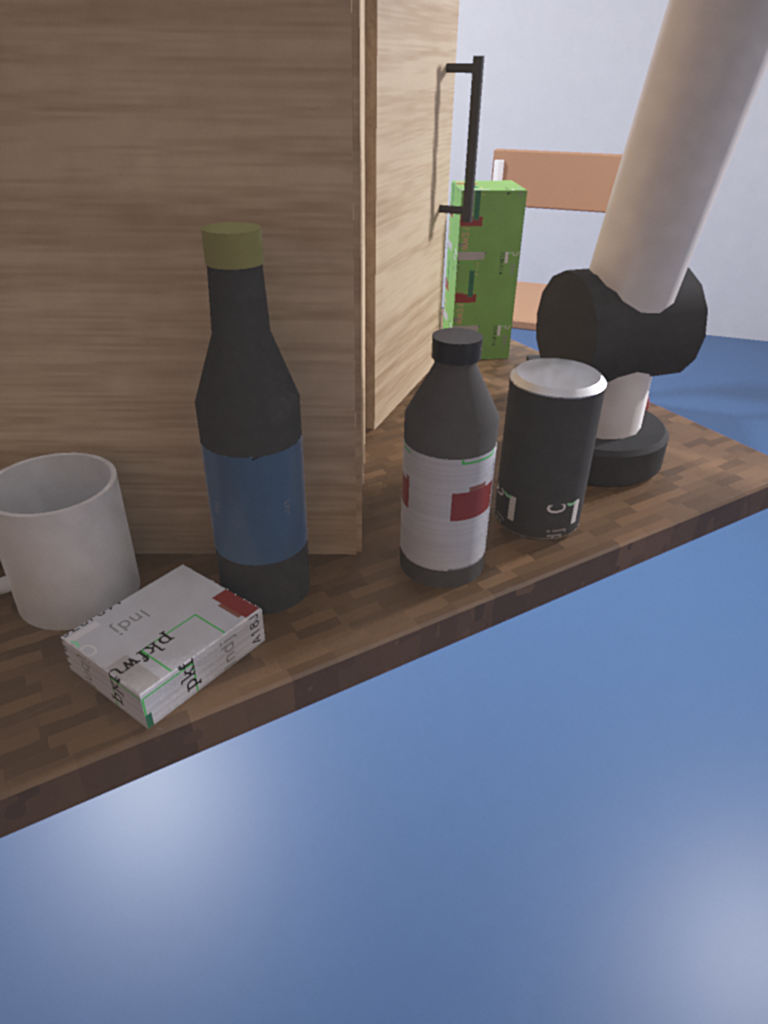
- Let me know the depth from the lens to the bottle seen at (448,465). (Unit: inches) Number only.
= 16.9
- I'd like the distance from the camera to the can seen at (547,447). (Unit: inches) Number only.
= 19.1
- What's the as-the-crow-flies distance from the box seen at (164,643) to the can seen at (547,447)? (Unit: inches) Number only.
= 11.0
